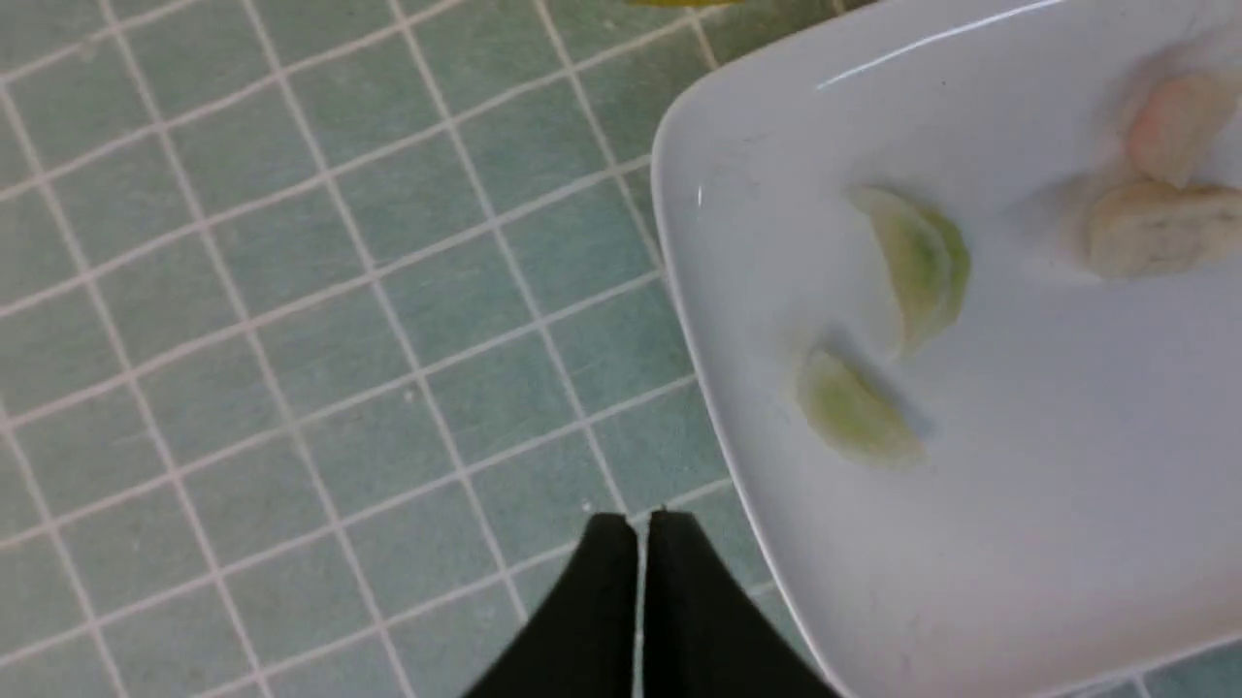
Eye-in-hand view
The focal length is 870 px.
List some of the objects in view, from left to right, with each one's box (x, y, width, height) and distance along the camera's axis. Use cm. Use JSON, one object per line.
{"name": "white tray", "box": [652, 0, 590, 698], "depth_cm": 30.8}
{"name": "banana slice", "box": [798, 350, 127, 117], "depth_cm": 30.7}
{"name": "banana slice", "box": [850, 187, 120, 169], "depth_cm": 30.2}
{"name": "banana slice", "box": [1087, 181, 155, 97], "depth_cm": 28.5}
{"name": "pink fruit piece", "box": [1127, 71, 115, 117], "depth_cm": 29.3}

